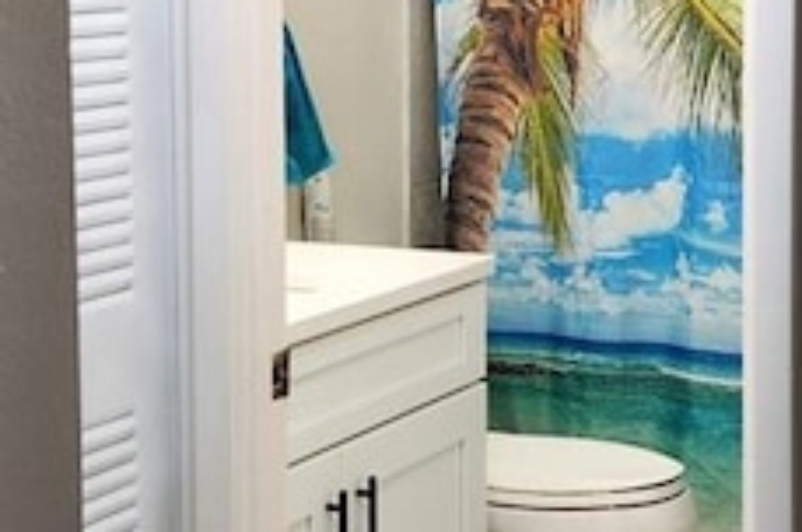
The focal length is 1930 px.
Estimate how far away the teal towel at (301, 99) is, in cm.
332.0
